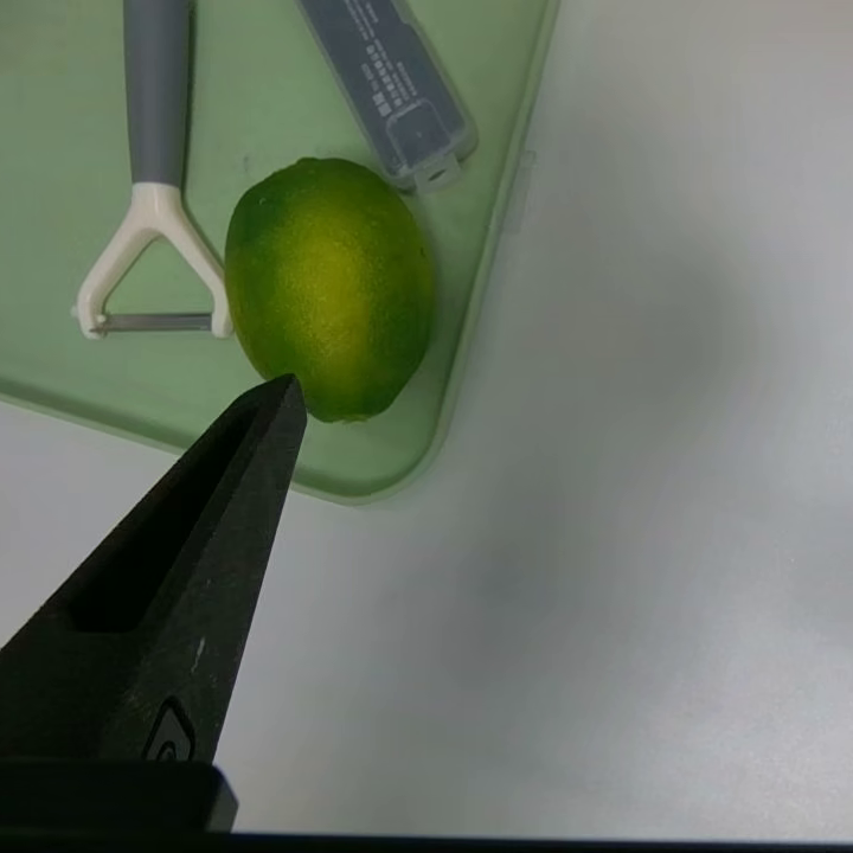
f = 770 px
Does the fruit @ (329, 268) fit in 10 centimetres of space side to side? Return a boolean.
true

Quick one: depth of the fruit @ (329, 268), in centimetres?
22.5 centimetres

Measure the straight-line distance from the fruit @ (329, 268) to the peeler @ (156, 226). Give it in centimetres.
11.1 centimetres

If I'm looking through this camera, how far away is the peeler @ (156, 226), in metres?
0.291 metres

